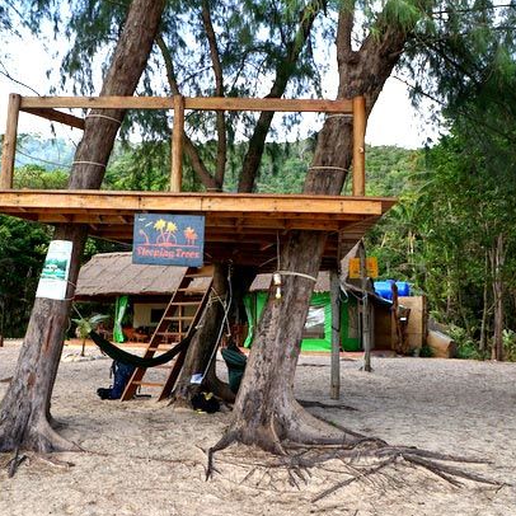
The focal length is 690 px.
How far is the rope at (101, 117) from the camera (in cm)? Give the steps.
Edge pixels: (87, 114), (121, 121)
True span ≈ 28.3 cm
Span in the image = √((121 - 87)² + (121 - 114)²) = 35 px
Depth = focal length · true span / span in the image = 690 · 28.3 / 35 = 557.9 cm
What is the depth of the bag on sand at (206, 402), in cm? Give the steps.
Edge pixels: (192, 402), (221, 402)
True span ≈ 27.3 cm
Span in the image = 221 - 192 = 29 px
Depth = focal length · true span / span in the image = 690 · 27.3 / 29 = 649.6 cm
